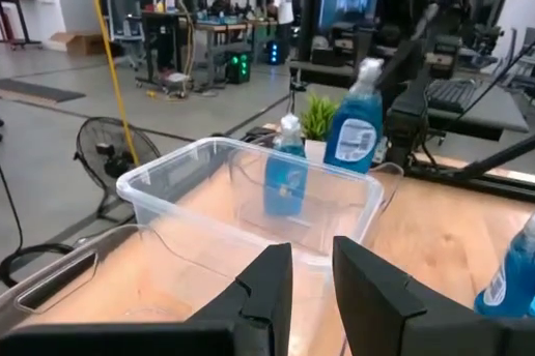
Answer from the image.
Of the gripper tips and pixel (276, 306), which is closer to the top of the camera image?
the gripper tips
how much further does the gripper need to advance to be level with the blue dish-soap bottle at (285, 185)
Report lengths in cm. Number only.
36.3
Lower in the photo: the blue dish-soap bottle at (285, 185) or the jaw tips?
the jaw tips
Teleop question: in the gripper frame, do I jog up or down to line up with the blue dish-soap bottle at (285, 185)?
down
